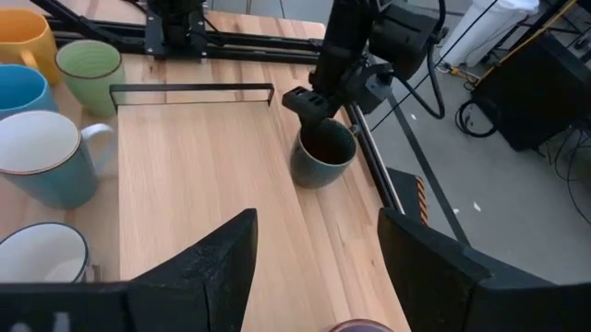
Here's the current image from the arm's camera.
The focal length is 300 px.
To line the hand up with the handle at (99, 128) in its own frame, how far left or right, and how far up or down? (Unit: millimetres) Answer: 273 mm to the left, 35 mm down
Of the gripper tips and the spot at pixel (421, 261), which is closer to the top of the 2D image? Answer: the gripper tips
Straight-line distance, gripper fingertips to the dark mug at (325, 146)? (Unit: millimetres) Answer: 434 mm
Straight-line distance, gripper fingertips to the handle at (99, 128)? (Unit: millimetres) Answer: 405 mm
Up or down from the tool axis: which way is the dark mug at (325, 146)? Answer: down
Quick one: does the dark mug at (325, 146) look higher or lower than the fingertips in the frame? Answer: higher
